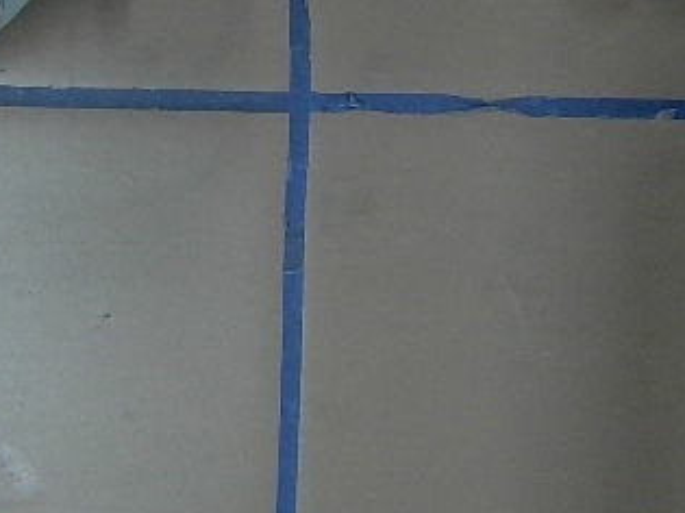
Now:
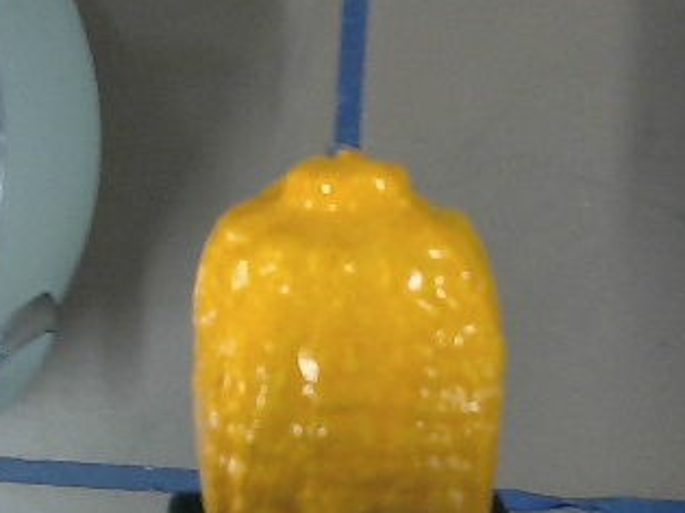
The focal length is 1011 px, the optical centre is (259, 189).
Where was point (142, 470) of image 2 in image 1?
[147, 92]
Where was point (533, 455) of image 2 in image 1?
[462, 66]
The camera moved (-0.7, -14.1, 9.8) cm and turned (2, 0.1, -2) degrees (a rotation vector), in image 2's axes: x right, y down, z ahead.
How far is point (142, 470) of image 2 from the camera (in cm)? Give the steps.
Match in image 1: (147, 92)
Lens distortion: small
Without the rotation = (147, 92) rotated by (-2, -0.1, 2) degrees = (148, 124)
Shift in y = 124 - 470 = -346 px
Pixels from centre = 124 - 189 = -65 px
Depth = (focal length × move down - pixels from centre × move ahead) / shift = (1011 × (-14.1) - (-65) × 9.8) / (-346) = (-14255.1 - (-637)) / (-346) = -13618.1 / (-346) = 39.4 cm
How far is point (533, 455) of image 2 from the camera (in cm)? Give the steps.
Match in image 1: (462, 66)
Lens distortion: small
Without the rotation = (462, 66) rotated by (-2, -0.1, 2) degrees = (463, 109)
Shift in y = 109 - 455 = -346 px
Pixels from centre = 109 - 189 = -80 px
Depth = (focal length × move down - pixels from centre × move ahead) / shift = (1011 × (-14.1) - (-80) × 9.8) / (-346) = (-14255.1 - (-784)) / (-346) = -13471.1 / (-346) = 38.9 cm
